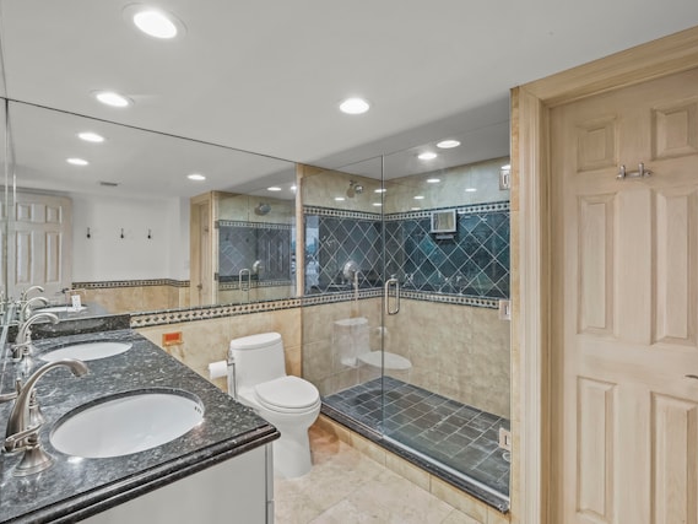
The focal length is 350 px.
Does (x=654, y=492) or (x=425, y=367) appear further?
(x=425, y=367)

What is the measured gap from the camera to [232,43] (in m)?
1.27

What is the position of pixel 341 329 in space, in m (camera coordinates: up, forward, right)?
(-0.63, 3.22, -0.07)

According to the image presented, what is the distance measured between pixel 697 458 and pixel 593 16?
1618 millimetres

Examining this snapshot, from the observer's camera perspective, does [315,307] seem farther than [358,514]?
Yes

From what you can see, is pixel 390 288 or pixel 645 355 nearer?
pixel 645 355

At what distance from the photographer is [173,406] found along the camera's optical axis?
4.16ft

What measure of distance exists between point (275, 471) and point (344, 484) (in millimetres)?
450

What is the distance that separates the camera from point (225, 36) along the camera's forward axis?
1.23m

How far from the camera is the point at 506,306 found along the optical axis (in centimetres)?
175

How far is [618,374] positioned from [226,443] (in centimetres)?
156

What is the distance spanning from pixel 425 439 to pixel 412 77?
7.40 ft

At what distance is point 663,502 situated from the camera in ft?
4.46

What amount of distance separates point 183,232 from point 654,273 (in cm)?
261

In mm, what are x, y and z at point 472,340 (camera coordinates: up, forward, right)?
(-655, 2892, 1031)

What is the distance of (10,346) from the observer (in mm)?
1584

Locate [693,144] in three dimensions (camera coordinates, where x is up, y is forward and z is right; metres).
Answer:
(0.44, 1.30, 1.29)

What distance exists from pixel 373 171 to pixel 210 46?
1.88m

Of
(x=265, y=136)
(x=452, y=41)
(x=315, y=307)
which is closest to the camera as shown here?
(x=452, y=41)

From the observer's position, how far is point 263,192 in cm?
296

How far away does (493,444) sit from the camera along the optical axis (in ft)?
7.74

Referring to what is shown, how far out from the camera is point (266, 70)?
145 centimetres

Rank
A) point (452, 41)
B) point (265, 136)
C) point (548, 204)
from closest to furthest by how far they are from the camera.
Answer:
point (452, 41) → point (548, 204) → point (265, 136)
